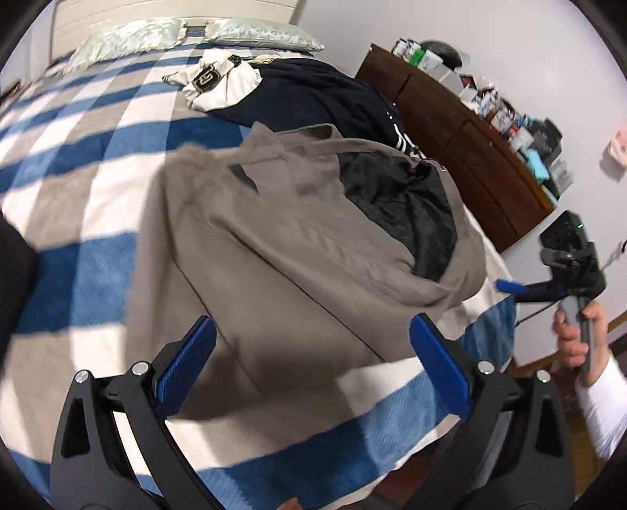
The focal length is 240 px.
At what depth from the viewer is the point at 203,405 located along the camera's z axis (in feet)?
0.579

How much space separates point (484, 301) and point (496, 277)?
131 millimetres

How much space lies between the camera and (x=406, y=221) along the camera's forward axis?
337 millimetres

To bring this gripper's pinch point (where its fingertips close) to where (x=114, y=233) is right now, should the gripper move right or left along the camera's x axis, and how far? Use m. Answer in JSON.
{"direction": "left", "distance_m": 0.264}

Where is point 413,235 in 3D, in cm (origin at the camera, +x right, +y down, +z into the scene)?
(13.7, -2.6, 31.2)

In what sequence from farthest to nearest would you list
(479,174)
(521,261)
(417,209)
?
(521,261) → (479,174) → (417,209)

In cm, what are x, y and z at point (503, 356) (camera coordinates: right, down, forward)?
(39.3, 21.0, 35.4)

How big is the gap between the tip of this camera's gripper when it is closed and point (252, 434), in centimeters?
16.0

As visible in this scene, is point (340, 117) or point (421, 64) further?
point (421, 64)

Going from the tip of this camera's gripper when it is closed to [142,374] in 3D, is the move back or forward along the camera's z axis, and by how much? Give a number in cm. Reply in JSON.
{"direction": "back", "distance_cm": 7.2}

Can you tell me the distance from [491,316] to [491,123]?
0.881m

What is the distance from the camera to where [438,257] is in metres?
0.283

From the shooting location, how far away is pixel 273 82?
0.440m

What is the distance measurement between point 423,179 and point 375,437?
37.2 centimetres

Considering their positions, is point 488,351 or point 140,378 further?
point 488,351

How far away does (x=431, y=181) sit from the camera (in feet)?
1.107

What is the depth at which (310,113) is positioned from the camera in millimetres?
454

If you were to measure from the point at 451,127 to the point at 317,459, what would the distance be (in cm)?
115.3

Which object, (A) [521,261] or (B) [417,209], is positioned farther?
(A) [521,261]

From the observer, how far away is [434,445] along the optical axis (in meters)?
0.229

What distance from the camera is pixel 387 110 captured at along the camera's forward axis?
1.570ft

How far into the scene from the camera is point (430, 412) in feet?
0.801

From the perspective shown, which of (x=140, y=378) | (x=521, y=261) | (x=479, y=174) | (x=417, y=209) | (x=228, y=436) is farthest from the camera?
(x=521, y=261)

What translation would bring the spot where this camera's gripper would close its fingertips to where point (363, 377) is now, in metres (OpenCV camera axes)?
(0.057, 0.104, 0.116)

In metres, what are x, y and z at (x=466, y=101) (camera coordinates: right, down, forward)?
(0.723, -0.726, 0.803)

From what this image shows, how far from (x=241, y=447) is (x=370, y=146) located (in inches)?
17.73

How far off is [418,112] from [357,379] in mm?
1163
